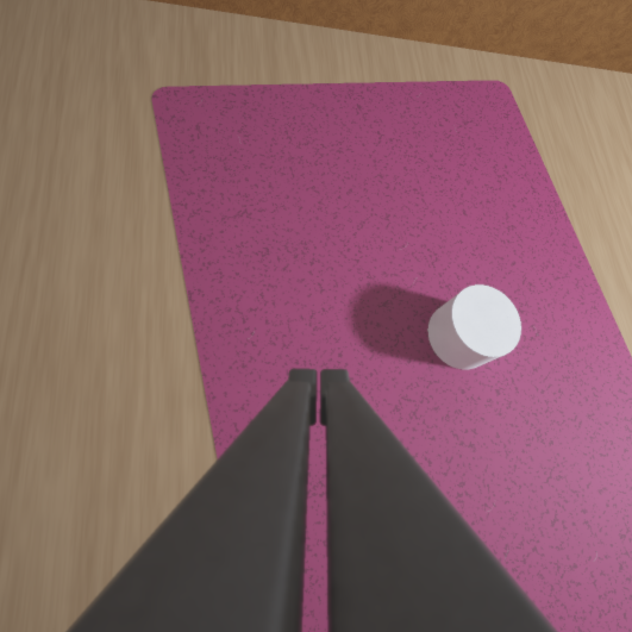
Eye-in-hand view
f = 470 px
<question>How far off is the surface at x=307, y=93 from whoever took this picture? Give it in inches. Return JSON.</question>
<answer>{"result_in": 12.4}</answer>
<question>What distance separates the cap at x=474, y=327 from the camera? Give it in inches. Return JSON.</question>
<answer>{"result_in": 9.8}</answer>
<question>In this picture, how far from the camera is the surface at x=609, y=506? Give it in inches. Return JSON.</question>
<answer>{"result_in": 10.4}</answer>
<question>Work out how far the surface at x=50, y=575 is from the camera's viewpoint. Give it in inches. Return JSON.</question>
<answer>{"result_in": 7.8}</answer>
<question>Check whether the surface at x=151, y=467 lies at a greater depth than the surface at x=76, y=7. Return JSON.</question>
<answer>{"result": false}</answer>
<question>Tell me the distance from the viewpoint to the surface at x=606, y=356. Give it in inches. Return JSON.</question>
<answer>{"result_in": 11.7}</answer>
